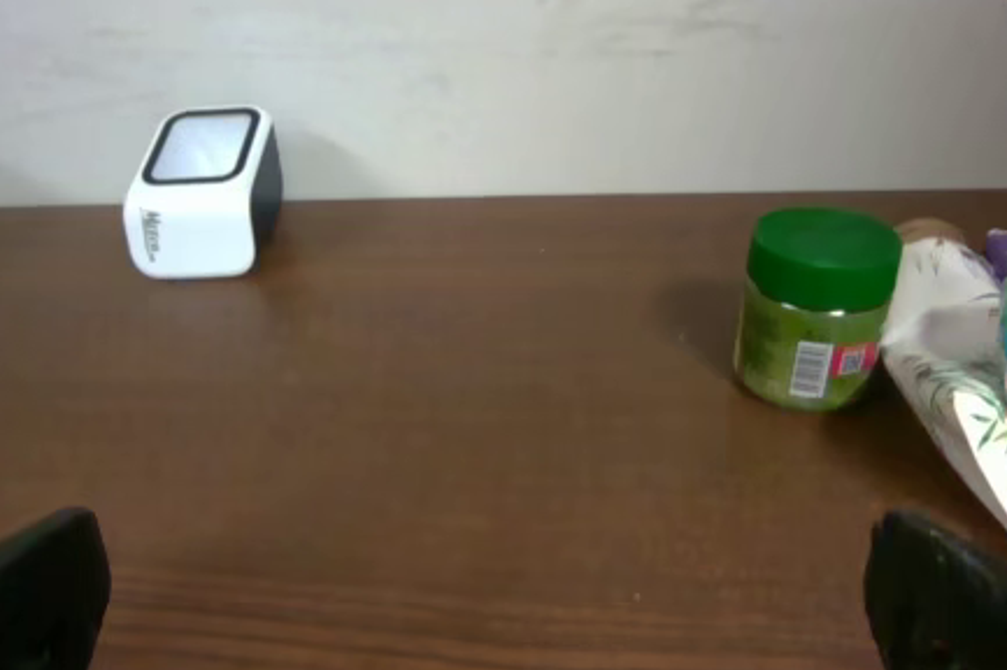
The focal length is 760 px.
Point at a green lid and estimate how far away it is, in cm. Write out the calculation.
Position in the image: (826, 252)
Edges: (753, 248), (897, 272)
Size in the image = sqrt((897 - 753)**2 + (272 - 248)**2) = 146 px
True size ~ 6.1 cm
Depth = focal length * true size / size in the image = 760 * 6.1 / 146 = 31.8 cm
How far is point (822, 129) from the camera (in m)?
0.575
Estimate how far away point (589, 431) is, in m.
0.366
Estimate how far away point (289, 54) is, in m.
0.586
